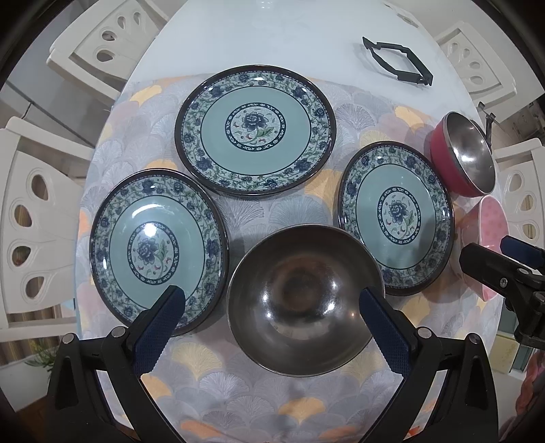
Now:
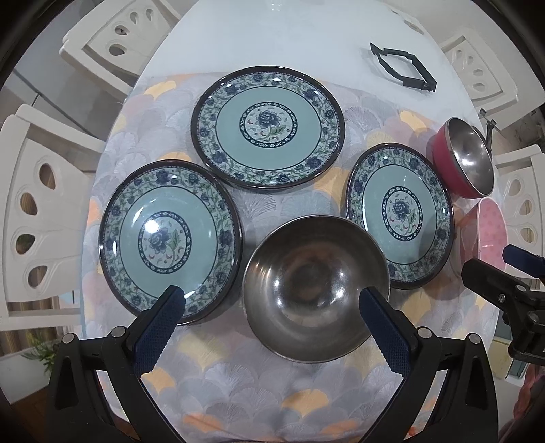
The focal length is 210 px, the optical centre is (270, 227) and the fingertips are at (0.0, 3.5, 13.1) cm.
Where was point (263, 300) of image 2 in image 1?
[251, 313]
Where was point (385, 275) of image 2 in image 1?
[378, 284]
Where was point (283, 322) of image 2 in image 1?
[272, 335]
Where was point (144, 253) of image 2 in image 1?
[133, 264]
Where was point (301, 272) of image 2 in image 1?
[290, 283]
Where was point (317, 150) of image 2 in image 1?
[306, 152]
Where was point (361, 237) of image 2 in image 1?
[352, 246]
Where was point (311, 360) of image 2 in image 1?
[302, 374]
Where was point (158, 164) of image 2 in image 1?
[143, 174]
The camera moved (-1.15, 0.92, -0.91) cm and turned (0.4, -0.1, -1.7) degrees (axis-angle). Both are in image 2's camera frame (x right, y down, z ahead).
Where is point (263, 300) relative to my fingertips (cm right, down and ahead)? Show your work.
In image 1: (251, 313)
Lens distortion: too large to triangulate
Depth by eye ≈ 17.0 cm
Right of the camera ≈ -0.5 cm
Down from the camera ≈ 6.2 cm
Offset = (right, down, depth) − fingertips = (-0.5, 6.2, 17.0) − (0.0, 3.5, 13.1) = (-0.5, 2.7, 3.9) cm
Between the fingers? no
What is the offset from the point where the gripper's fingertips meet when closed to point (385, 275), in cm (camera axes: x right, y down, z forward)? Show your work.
In image 1: (378, 284)
Lens distortion: too large to triangulate
Depth by eye ≈ 15.4 cm
Right of the camera ≈ 9.7 cm
Down from the camera ≈ 4.0 cm
Offset = (right, down, depth) − fingertips = (9.7, 4.0, 15.4) − (0.0, 3.5, 13.1) = (9.7, 0.5, 2.3) cm
Between the fingers? no
